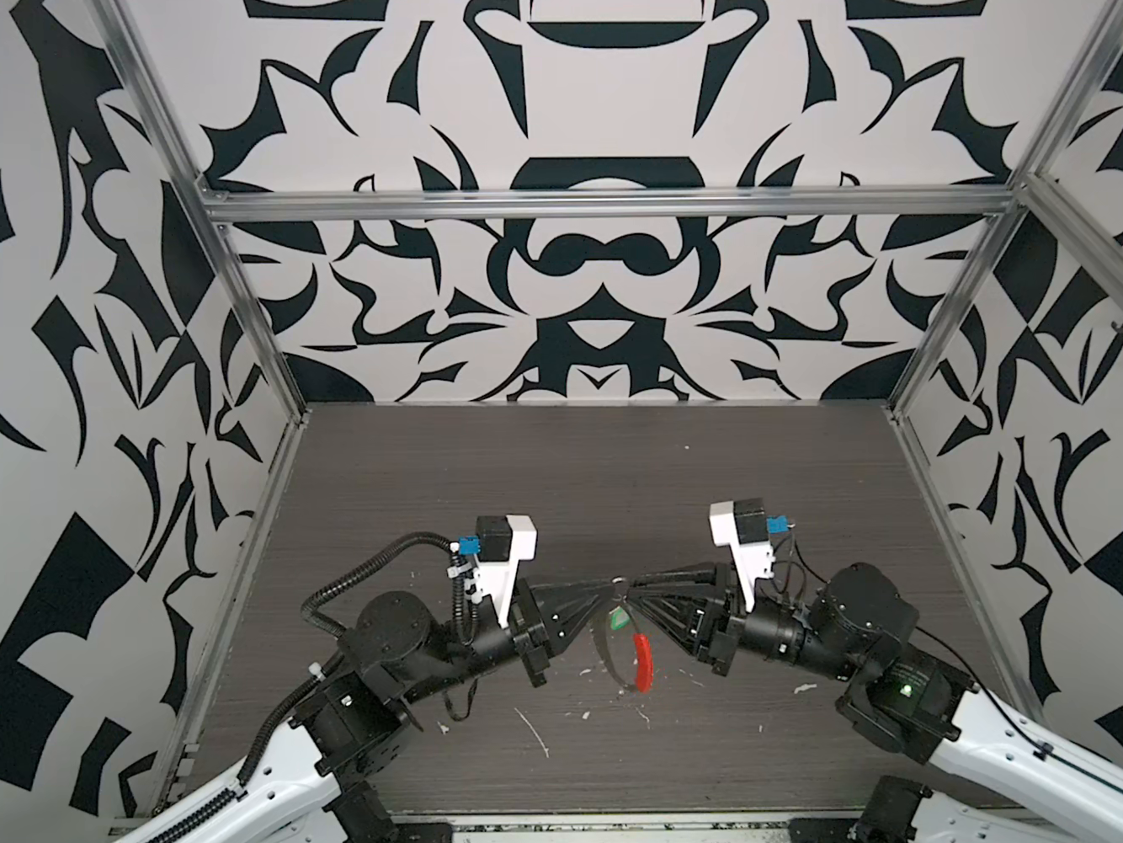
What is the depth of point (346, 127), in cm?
88.2
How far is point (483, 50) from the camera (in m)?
0.811
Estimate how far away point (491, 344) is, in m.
1.162
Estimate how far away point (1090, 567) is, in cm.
82.7
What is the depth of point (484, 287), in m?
1.084
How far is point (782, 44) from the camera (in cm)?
80.6
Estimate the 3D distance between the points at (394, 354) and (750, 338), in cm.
65.6
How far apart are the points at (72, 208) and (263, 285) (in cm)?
34.6
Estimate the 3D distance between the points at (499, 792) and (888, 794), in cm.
44.8
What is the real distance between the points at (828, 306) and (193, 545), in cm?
110.9
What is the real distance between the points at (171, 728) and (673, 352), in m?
0.996
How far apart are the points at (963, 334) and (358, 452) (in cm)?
110.0
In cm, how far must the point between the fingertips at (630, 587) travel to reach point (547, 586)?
8.0
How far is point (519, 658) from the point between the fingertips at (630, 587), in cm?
12.6
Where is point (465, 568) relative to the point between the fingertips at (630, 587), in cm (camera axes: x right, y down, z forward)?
-14.3, -2.8, -7.0
